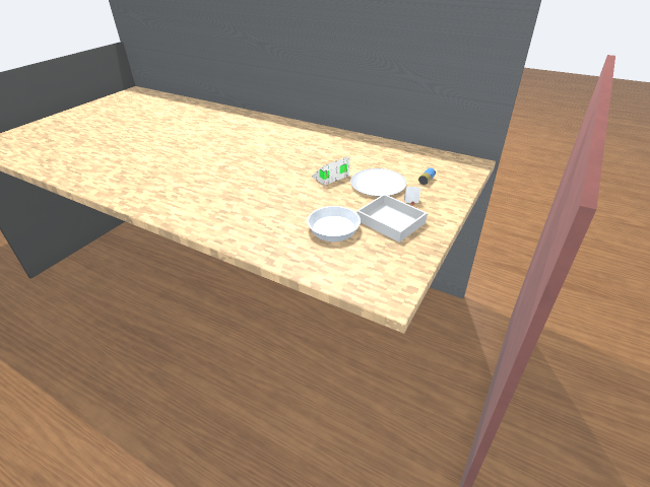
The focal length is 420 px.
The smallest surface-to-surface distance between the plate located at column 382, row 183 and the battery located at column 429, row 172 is 4 centimetres.
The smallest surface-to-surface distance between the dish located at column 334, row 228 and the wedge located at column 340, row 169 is 17 centimetres.
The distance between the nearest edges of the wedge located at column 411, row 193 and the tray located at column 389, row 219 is 5 centimetres.
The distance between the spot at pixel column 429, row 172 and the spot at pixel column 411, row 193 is 15 centimetres.
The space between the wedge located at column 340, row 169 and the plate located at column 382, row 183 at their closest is 2 centimetres.
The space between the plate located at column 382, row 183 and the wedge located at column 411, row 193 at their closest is 2 centimetres.
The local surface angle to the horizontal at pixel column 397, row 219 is 0°.
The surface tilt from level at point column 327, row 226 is 0°.
